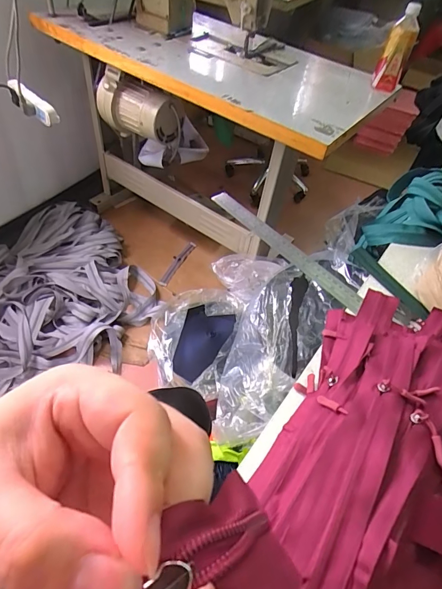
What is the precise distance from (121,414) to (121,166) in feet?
4.424

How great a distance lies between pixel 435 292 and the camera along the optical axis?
0.456 metres

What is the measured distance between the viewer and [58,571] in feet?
0.331

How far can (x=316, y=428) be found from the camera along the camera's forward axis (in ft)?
1.106

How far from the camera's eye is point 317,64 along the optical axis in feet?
3.587

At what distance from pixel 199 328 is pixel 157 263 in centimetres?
52.7

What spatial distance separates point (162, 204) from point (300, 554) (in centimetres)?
122.9

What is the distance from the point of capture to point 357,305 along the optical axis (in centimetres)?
48.0

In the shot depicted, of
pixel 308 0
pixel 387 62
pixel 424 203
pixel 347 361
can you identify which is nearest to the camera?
pixel 347 361

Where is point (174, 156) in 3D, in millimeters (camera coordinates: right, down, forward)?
(-161, -480, 1263)

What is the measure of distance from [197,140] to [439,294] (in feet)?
3.816

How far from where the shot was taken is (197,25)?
1.270 metres

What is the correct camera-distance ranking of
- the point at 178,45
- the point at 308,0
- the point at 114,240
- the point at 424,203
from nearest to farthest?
1. the point at 424,203
2. the point at 178,45
3. the point at 114,240
4. the point at 308,0

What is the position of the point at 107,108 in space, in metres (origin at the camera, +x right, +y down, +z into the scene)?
(-0.347, -0.569, 1.111)

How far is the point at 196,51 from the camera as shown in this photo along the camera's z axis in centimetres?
111.9

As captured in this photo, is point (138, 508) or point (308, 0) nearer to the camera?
point (138, 508)

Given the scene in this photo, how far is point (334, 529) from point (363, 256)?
37.0cm

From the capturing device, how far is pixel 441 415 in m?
0.336

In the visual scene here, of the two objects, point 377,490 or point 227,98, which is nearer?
point 377,490

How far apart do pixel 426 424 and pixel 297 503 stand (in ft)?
0.444

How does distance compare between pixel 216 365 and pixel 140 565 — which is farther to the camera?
pixel 216 365

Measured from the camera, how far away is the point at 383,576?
269mm

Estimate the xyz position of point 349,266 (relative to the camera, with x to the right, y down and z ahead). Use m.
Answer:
(0.311, -0.068, 0.881)
